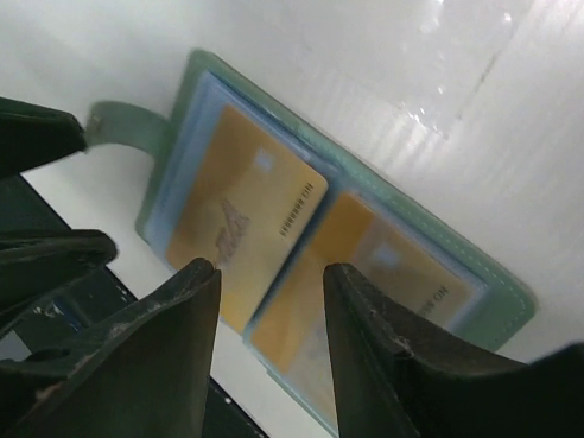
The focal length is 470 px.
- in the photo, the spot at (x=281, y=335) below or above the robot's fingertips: below
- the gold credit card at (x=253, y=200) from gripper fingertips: 5 cm
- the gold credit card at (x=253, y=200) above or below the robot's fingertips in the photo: above
